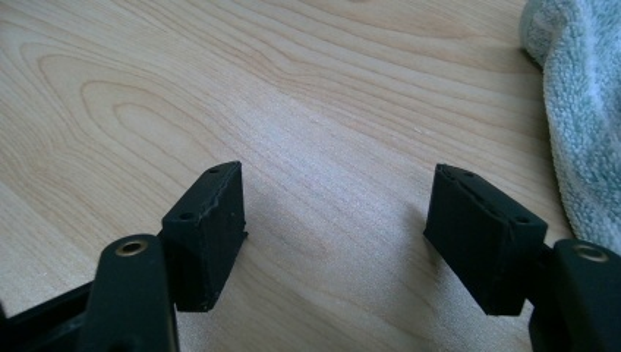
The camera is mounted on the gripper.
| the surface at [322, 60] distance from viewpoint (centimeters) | 14.4 |
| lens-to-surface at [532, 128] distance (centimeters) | 12.6 |
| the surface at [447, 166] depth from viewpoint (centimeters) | 8.6 |
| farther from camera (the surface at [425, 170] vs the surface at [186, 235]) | surface at [425, 170] |
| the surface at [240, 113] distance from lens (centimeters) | 12.9 |
